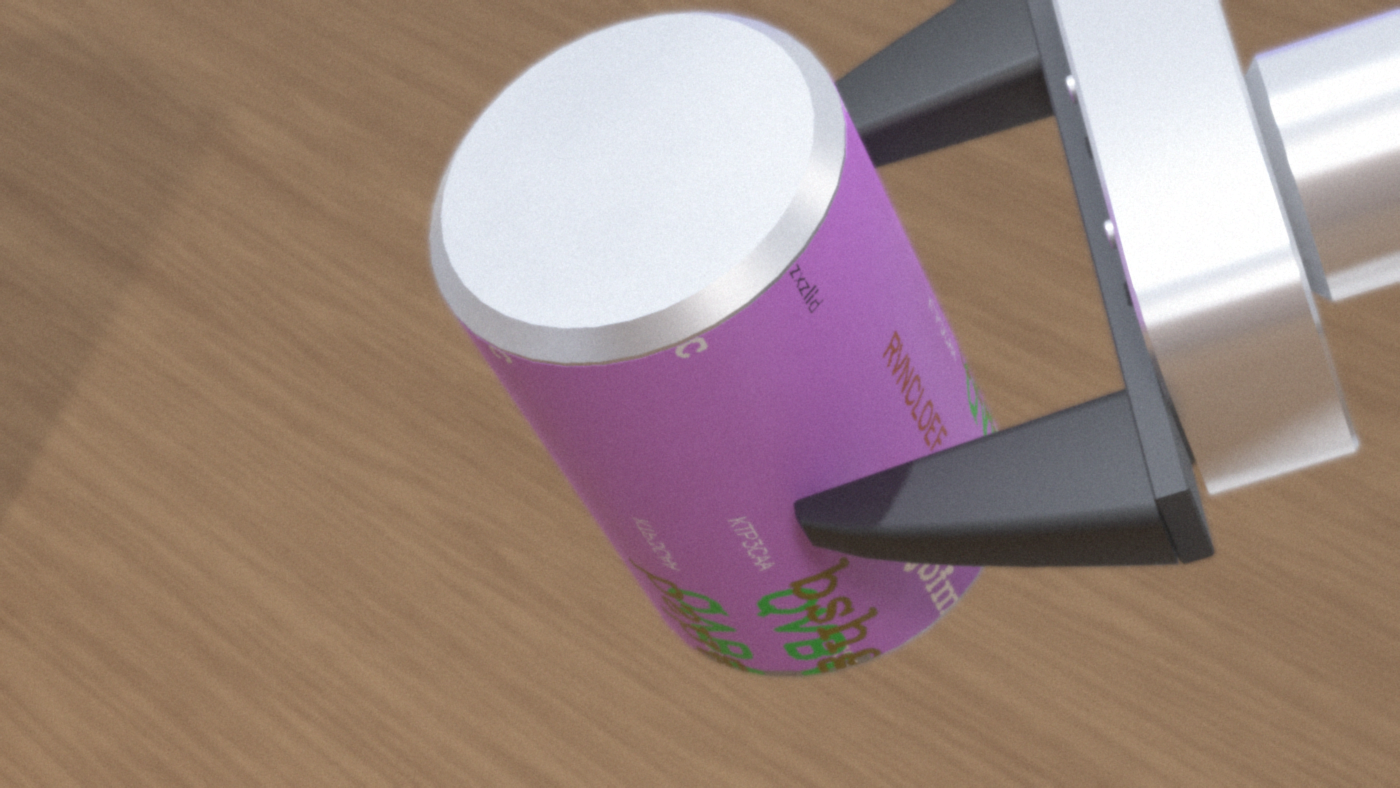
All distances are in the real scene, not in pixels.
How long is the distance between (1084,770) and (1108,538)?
1.788 m

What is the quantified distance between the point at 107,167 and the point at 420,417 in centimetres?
61.6

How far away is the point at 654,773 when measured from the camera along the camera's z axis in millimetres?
2199

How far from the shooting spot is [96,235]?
2.940m

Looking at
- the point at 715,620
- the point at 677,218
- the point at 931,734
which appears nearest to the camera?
the point at 677,218

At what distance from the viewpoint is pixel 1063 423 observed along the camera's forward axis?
494mm

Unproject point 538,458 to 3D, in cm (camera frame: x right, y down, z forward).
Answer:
(-14.0, 5.6, 260.3)

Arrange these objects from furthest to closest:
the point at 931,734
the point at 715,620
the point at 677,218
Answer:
1. the point at 931,734
2. the point at 715,620
3. the point at 677,218

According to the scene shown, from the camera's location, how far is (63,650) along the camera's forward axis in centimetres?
229.2

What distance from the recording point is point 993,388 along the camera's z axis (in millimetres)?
2775

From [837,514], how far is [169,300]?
2383mm

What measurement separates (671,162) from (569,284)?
0.027 metres

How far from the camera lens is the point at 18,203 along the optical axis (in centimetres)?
299.3

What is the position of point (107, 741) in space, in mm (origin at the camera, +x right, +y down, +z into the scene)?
(-433, 254, 2190)

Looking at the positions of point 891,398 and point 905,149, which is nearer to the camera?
point 891,398

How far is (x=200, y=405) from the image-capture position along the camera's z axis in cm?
264.8

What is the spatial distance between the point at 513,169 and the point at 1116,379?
2.342 meters

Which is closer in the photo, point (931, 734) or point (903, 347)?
point (903, 347)

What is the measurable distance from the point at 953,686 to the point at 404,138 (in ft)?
3.699

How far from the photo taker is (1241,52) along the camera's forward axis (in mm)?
3587

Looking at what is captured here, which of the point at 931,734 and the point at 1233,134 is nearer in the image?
the point at 1233,134

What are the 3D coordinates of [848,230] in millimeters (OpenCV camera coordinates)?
(24, -27, 487)

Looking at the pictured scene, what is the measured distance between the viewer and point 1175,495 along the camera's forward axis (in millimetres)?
476
